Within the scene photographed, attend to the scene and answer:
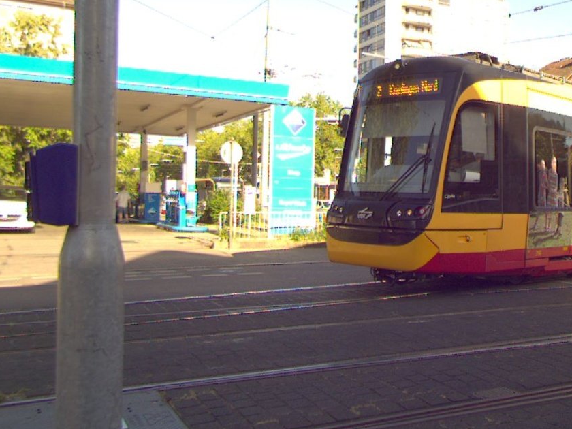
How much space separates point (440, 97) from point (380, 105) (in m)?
1.33

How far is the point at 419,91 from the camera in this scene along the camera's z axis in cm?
1007

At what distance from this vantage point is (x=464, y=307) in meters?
8.06

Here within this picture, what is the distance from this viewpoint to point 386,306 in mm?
8068

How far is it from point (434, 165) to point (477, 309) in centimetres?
260

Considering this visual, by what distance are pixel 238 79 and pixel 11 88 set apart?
787 cm

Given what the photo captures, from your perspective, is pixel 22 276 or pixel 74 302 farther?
pixel 22 276

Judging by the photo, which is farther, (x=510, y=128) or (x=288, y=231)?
(x=288, y=231)

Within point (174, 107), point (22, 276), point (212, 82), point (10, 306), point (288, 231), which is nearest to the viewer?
point (10, 306)

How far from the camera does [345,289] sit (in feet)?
31.4

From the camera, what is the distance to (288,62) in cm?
3075

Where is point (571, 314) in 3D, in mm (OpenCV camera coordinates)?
(3272, 1116, 7339)

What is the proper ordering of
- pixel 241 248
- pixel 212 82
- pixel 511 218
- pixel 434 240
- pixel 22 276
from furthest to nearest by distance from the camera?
1. pixel 212 82
2. pixel 241 248
3. pixel 22 276
4. pixel 511 218
5. pixel 434 240

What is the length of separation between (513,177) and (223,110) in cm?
2058

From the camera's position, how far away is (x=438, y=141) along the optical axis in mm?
11662

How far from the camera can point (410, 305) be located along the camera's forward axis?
8.29 metres

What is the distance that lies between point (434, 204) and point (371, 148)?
1.94 metres

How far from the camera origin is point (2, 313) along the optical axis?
7.92 metres

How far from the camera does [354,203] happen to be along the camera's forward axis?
33.5 ft

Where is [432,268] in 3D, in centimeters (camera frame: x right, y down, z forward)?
(208, 74, 930)

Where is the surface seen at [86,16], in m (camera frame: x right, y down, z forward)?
(-0.48, -0.47, 1.71)

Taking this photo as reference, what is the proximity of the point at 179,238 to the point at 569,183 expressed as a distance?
1191 centimetres

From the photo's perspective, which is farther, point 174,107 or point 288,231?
point 174,107
